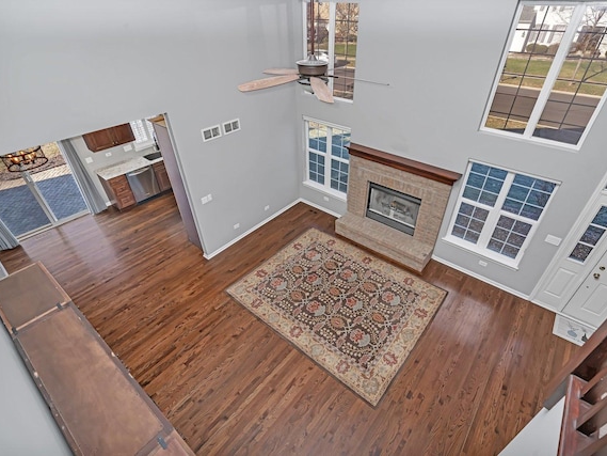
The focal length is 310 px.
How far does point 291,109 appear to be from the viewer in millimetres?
6294

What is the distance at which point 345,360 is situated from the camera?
4.31 meters

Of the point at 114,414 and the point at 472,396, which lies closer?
the point at 114,414

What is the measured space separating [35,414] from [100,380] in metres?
0.47

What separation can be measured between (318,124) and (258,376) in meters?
4.84

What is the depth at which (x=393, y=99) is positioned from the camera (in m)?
4.89

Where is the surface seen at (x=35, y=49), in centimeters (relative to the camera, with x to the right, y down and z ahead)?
(-262, -175, 316)

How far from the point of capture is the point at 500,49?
364cm

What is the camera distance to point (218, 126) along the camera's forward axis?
5151 millimetres

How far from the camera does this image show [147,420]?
2.48m

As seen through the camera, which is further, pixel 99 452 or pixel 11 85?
pixel 11 85

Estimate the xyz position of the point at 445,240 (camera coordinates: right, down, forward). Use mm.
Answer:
(2582, 232, 5438)

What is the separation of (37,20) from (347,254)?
515 cm

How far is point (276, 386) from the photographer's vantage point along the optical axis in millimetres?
4082

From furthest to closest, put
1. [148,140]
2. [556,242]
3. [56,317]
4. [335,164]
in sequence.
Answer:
1. [148,140]
2. [335,164]
3. [556,242]
4. [56,317]

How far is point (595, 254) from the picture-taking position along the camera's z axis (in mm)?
3979

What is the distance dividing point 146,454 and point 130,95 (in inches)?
152

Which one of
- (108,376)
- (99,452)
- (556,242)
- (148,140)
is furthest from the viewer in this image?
(148,140)

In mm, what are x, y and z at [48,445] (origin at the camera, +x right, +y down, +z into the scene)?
(-1699, 1456, 2147)

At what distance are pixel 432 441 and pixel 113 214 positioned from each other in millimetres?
7731

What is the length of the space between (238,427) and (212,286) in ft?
7.85

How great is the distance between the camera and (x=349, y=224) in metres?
6.20

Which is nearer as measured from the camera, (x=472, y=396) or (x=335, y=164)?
(x=472, y=396)
